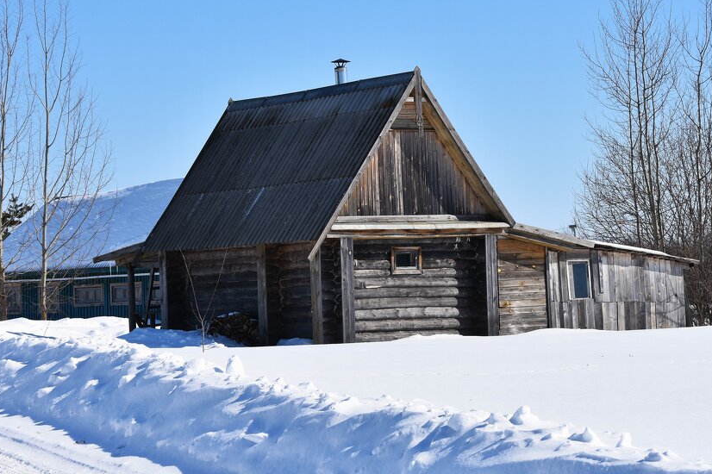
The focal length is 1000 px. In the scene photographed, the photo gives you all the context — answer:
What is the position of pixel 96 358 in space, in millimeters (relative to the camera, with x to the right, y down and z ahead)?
(-3534, 1663, 13612)

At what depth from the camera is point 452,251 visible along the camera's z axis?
23384 millimetres

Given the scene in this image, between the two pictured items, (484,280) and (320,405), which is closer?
(320,405)

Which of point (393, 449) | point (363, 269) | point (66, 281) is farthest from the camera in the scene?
point (66, 281)

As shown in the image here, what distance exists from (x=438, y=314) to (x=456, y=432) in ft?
50.2

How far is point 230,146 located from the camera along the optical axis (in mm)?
27240

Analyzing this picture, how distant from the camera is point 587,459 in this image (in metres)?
6.70

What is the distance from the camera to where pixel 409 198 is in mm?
22984

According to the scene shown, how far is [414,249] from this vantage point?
23061 mm

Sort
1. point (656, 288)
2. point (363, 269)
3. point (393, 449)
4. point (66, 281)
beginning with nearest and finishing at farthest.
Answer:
point (393, 449), point (363, 269), point (656, 288), point (66, 281)

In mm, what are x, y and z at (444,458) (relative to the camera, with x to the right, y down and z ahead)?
(661, 1653, 7512)

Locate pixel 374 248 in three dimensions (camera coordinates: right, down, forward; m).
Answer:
(0.42, 0.26, 22.69)

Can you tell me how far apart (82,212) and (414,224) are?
25421 millimetres

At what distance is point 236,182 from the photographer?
2558 centimetres

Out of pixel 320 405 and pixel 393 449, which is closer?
pixel 393 449

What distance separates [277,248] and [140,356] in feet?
33.3

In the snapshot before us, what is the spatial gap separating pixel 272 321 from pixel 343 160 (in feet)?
13.4

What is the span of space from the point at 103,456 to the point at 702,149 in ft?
117

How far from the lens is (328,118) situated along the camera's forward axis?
82.6ft

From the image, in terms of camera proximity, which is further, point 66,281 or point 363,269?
point 66,281

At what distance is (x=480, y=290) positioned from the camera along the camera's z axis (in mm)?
23461

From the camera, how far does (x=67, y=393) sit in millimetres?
12868

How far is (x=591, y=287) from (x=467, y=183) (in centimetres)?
580
